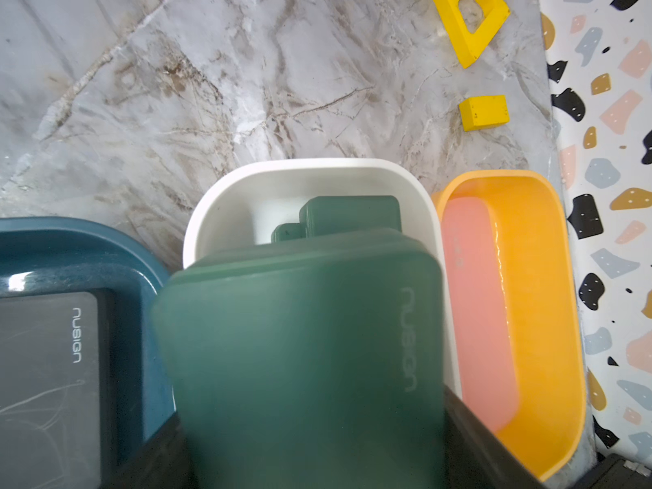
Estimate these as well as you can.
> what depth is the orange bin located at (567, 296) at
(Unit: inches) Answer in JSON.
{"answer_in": 10.3}
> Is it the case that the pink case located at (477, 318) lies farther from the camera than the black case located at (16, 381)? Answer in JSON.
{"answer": true}
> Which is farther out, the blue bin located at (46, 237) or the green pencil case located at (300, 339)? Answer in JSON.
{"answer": "blue bin"}
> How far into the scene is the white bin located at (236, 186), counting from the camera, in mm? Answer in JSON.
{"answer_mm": 152}
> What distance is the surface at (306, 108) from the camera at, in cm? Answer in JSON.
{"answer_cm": 23.2}
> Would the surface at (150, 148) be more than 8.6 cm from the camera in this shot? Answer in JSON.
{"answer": true}
